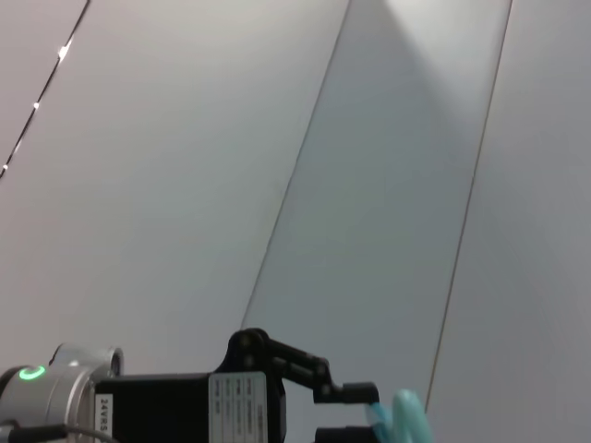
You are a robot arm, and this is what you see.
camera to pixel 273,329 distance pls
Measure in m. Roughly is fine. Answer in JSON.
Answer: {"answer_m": 0.83}
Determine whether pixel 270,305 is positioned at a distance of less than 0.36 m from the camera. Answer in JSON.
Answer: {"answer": false}
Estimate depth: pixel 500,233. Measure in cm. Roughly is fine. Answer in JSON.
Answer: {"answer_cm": 59}
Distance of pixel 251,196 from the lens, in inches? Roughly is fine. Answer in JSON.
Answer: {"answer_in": 36}
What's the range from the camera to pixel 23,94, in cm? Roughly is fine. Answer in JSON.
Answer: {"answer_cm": 73}
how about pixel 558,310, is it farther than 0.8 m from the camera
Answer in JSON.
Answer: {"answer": false}
